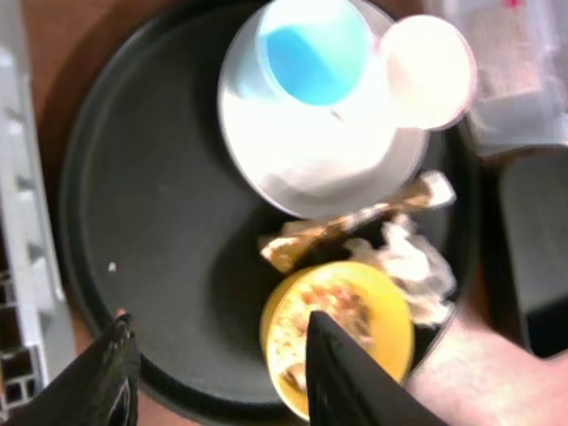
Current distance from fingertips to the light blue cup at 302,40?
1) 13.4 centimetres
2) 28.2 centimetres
2
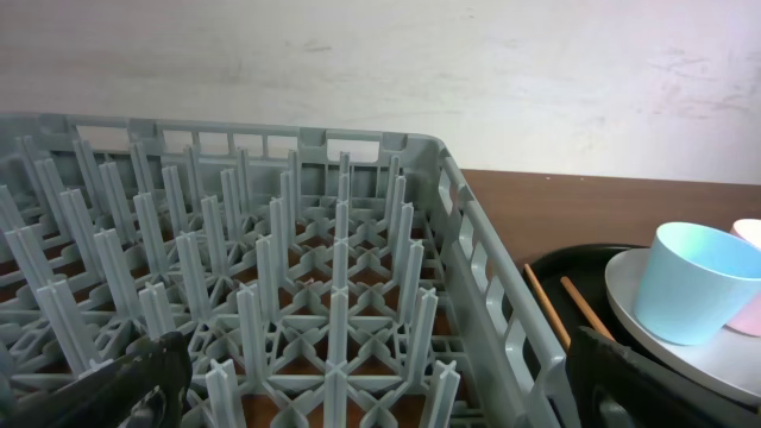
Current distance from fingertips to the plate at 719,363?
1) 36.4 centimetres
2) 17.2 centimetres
1
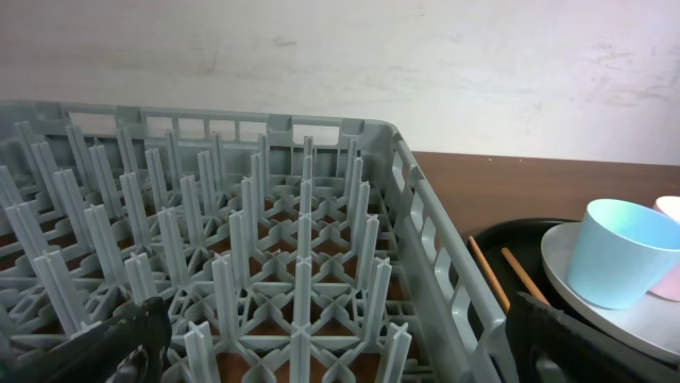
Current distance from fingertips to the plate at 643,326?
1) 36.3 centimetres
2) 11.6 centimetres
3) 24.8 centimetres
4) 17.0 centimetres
1
